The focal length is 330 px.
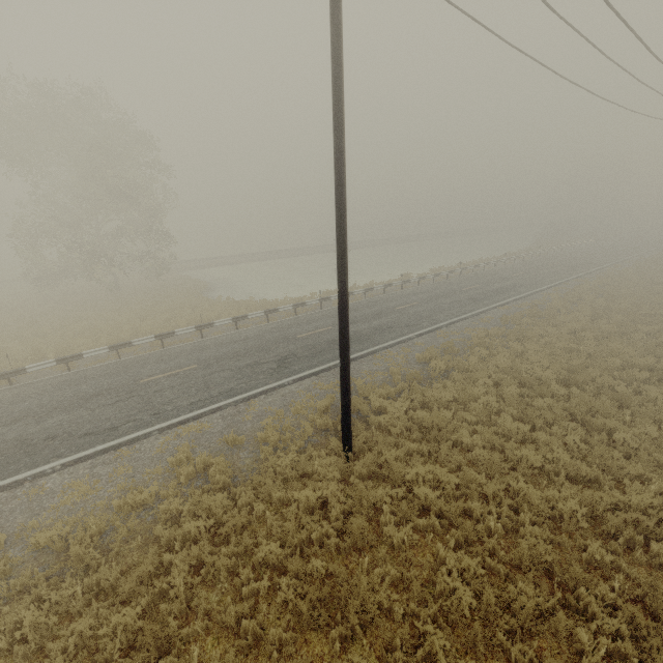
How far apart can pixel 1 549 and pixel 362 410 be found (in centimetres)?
917

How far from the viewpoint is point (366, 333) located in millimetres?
17656

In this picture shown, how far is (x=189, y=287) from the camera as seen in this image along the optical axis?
32.2 meters

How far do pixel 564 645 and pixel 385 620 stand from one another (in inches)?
109

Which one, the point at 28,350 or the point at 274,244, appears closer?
the point at 28,350

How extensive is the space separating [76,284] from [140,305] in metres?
18.3

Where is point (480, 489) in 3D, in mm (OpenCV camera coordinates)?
(3514, 3734, 7836)

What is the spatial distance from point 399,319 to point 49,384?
16.9m

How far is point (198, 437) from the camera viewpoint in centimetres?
1030

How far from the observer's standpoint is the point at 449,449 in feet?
30.7

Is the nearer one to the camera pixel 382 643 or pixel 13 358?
pixel 382 643

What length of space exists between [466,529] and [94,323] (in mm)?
23813

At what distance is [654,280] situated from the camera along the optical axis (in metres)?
24.7

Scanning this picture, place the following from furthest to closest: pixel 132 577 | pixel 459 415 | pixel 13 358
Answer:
1. pixel 13 358
2. pixel 459 415
3. pixel 132 577

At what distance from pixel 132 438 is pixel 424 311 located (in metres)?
16.6

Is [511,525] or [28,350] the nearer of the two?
[511,525]

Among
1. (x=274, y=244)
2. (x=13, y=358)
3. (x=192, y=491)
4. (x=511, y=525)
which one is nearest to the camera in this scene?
(x=511, y=525)

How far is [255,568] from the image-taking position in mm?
6613

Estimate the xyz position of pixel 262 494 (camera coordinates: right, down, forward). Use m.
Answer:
(-1.64, 3.88, 7.89)

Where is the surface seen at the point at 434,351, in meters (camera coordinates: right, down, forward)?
(4.56, 0.89, 14.66)

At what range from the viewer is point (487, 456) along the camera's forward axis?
27.8ft

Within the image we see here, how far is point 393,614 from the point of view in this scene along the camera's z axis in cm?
574
